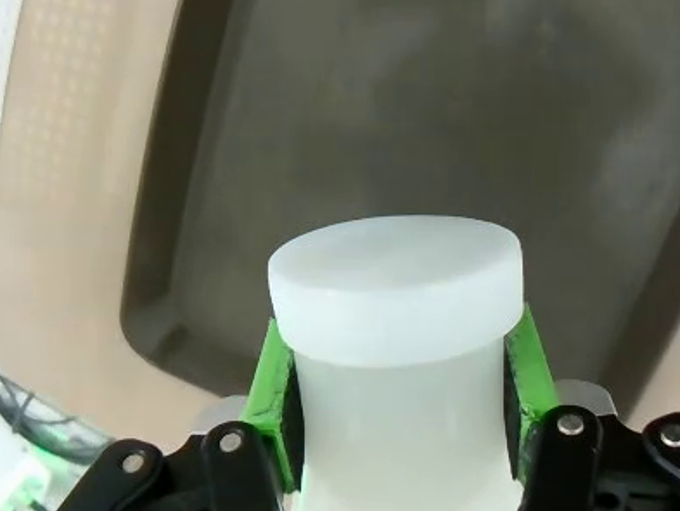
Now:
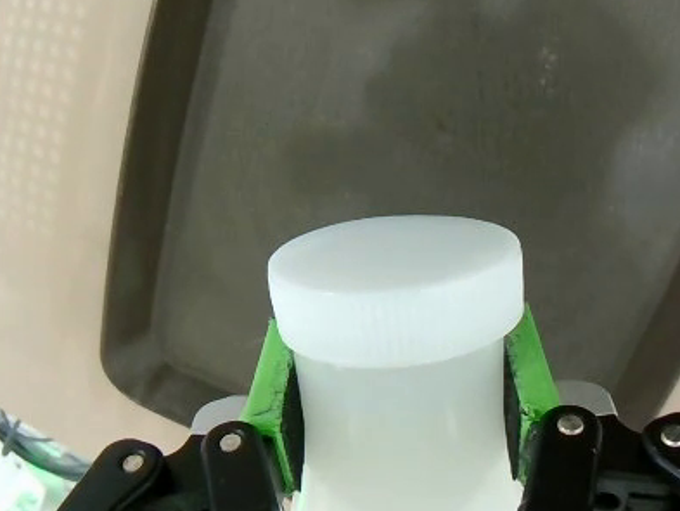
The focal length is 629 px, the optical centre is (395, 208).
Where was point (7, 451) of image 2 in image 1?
[14, 432]
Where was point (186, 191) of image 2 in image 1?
[208, 157]
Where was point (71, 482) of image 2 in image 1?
[77, 469]
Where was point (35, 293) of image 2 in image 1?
[55, 261]
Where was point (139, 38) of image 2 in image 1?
[167, 14]
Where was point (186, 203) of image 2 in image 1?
[208, 169]
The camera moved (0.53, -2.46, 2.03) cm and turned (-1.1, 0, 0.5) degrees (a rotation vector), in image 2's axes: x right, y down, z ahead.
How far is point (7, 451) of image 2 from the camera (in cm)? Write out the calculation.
Same point in image 1: (14, 432)
Lens distortion: too large to triangulate
Estimated depth: about 58.0 cm
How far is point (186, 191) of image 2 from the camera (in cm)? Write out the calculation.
Same point in image 1: (208, 157)
Lens distortion: too large to triangulate
Estimated depth: about 31.1 cm
